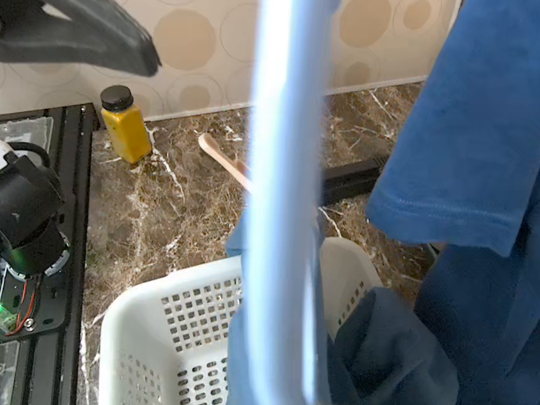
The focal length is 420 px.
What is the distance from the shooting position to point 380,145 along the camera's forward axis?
70.4cm

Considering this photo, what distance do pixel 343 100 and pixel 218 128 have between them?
0.24 meters

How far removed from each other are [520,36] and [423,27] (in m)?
0.74

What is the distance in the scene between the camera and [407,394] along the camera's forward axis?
35.5cm

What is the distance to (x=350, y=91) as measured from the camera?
0.88m

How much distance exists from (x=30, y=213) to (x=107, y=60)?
39.3 centimetres

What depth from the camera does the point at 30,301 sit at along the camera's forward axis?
20.62 inches

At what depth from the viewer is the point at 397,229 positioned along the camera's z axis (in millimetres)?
241

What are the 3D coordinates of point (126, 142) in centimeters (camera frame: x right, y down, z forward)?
(-21.1, -8.5, 65.3)

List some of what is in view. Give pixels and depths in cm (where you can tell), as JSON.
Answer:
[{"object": "bench", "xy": [162, 208], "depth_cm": 62.5}, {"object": "loose pin", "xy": [224, 162]}]

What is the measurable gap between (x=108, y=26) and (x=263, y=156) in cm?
9.7

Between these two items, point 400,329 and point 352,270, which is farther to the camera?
point 352,270

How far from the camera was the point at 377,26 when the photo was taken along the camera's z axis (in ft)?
2.60

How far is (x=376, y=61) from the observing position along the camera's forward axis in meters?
0.85

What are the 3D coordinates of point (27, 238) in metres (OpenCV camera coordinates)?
(-0.268, 0.037, 0.498)

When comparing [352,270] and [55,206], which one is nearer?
[352,270]

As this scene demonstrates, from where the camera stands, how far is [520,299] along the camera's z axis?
0.29 meters

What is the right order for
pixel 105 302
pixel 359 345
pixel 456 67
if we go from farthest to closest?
pixel 105 302 → pixel 359 345 → pixel 456 67
